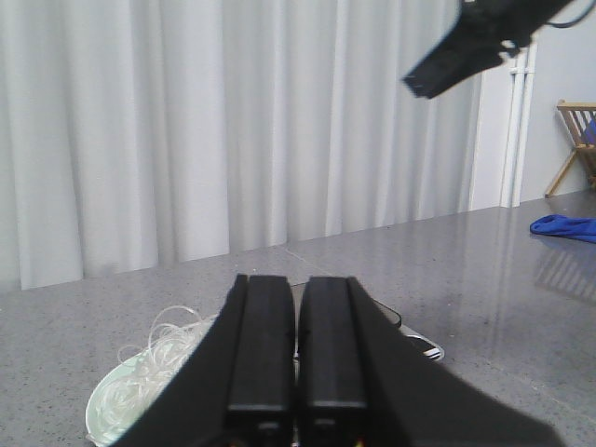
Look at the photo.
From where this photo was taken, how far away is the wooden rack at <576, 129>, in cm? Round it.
around 134 cm

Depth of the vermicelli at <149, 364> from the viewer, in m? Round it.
around 0.39 m

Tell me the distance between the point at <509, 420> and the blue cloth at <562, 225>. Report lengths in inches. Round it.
around 42 in

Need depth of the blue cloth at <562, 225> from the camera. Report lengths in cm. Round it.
around 98 cm

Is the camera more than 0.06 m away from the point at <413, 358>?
yep

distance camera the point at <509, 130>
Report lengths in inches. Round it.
around 47 in

